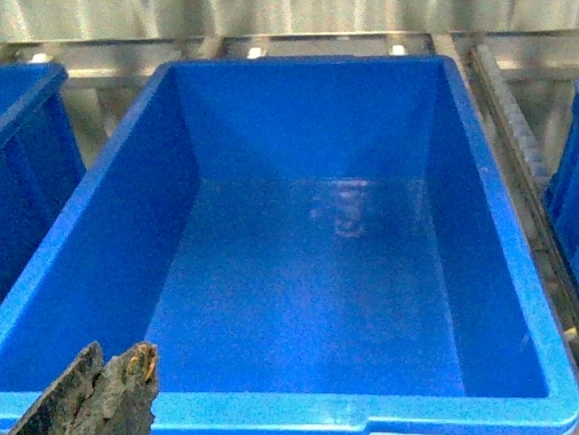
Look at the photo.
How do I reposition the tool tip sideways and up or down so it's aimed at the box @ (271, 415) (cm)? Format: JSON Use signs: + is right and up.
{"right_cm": -4.3, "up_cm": -14.8}
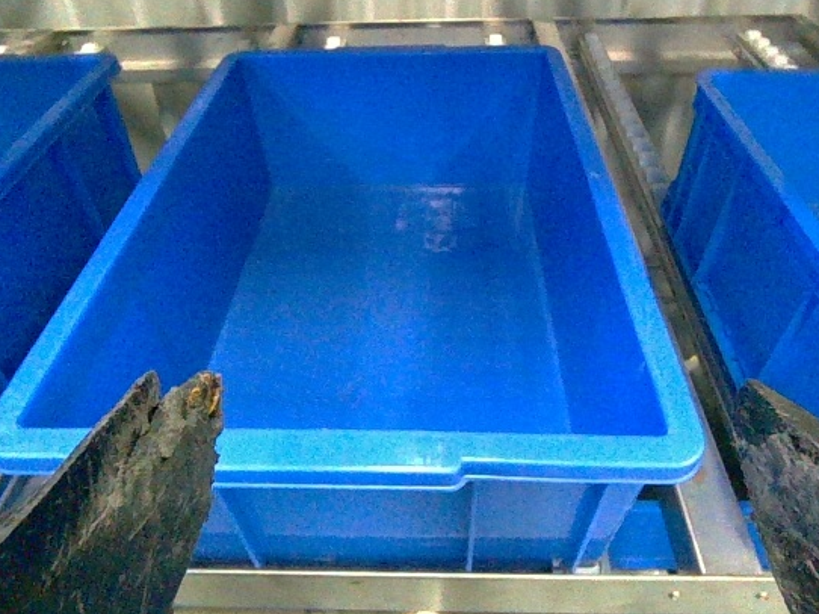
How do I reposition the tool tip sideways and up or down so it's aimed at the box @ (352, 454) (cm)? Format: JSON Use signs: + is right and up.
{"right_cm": -4.3, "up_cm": -14.8}
